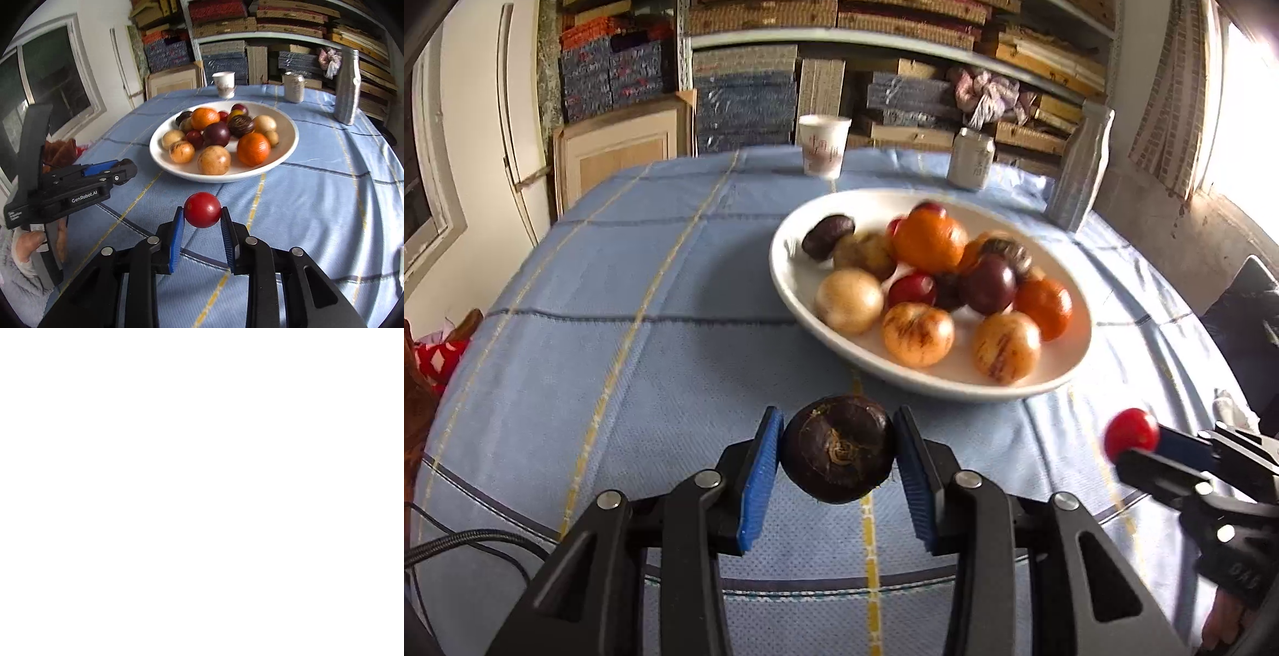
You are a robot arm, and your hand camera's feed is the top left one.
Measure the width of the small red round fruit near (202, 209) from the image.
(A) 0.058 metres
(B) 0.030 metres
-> B
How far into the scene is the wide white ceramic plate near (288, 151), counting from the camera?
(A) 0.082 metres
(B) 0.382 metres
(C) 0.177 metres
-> C
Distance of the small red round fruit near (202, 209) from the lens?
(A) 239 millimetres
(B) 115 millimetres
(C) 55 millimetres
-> B
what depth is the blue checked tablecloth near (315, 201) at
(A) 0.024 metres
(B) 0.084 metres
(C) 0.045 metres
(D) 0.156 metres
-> D
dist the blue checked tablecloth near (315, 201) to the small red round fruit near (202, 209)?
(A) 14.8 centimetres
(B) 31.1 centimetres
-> A
